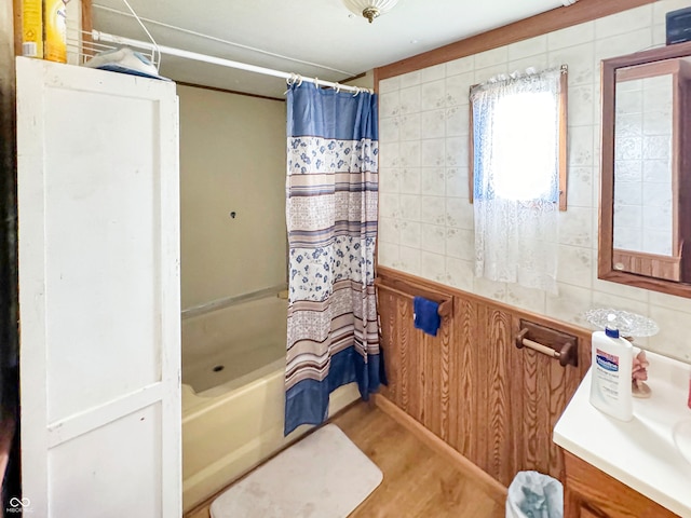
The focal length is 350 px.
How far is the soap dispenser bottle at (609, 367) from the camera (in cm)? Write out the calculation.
Edges: (613, 313), (613, 418)
True size ≈ 31.4 cm
Size in the image = 418 - 313 = 105 px
Depth = focal length * true size / size in the image = 350 * 31.4 / 105 = 104.7 cm
